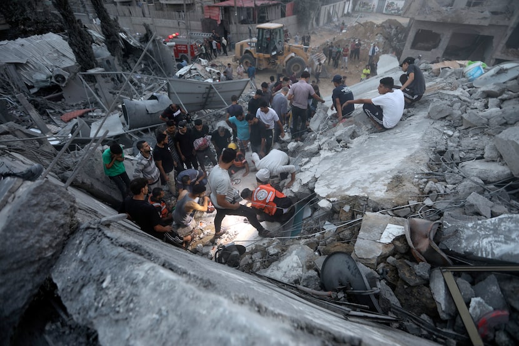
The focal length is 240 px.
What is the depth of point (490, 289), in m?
1.660
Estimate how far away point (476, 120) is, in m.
3.531
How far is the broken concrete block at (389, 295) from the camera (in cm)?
190.6
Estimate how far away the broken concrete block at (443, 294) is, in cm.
177.2
